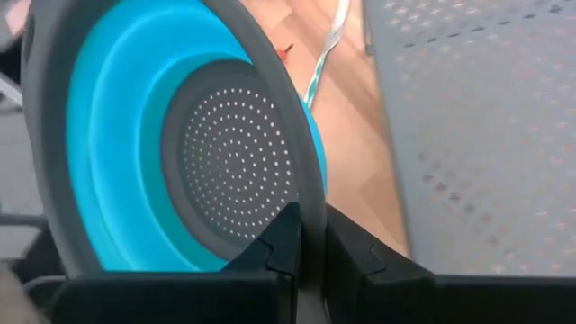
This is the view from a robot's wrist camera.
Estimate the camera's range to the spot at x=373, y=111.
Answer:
roughly 37.8cm
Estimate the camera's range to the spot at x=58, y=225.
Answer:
roughly 17.3cm
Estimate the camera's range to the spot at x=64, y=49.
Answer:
roughly 15.8cm
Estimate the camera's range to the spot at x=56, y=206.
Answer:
roughly 17.5cm
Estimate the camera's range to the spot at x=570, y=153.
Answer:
roughly 31.1cm
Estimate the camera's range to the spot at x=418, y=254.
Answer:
roughly 33.7cm
